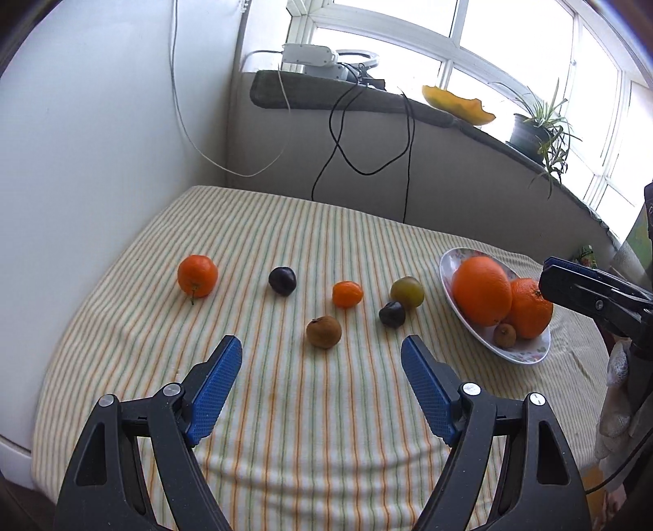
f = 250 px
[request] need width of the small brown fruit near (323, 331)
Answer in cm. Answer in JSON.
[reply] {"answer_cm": 2.6}
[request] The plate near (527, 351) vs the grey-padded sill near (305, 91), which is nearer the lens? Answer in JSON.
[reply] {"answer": "plate"}
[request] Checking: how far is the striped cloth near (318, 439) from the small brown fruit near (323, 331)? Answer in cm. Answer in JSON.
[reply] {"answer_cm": 8.1}
